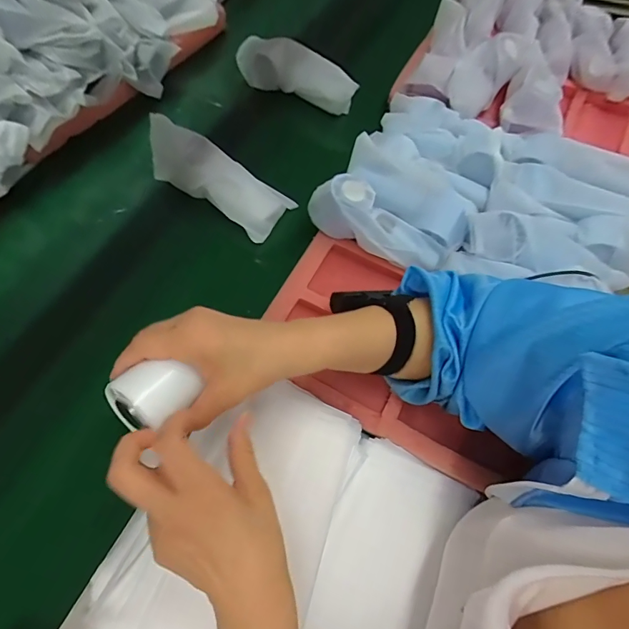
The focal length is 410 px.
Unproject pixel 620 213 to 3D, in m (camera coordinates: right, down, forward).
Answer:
(0.353, -0.114, 0.508)

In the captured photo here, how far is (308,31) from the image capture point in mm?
1167

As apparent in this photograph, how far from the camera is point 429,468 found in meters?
0.40

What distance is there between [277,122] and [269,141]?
0.05 m

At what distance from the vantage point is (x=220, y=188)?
512 mm

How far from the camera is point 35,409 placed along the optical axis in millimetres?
472

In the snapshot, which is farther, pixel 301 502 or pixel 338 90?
pixel 338 90

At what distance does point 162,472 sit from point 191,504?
27mm

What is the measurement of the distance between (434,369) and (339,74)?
0.47m

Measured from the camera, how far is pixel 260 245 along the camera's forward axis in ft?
1.76

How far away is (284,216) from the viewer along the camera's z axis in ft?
1.85

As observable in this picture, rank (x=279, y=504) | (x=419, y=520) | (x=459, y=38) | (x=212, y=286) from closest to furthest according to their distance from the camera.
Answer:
(x=279, y=504) < (x=419, y=520) < (x=212, y=286) < (x=459, y=38)

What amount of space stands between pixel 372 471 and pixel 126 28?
0.68 m

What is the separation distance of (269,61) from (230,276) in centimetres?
35.1

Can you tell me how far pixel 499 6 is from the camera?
30.06 inches

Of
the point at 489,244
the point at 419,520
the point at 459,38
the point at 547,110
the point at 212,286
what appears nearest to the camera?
the point at 419,520

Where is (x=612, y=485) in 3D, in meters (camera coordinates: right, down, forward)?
(0.147, 0.086, 0.207)

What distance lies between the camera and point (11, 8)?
1.605 feet

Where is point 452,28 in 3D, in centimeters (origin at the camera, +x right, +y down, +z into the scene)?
(21.8, -45.6, 70.7)

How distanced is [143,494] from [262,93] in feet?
2.14

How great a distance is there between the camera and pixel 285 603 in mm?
245

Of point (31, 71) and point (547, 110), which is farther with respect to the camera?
point (547, 110)
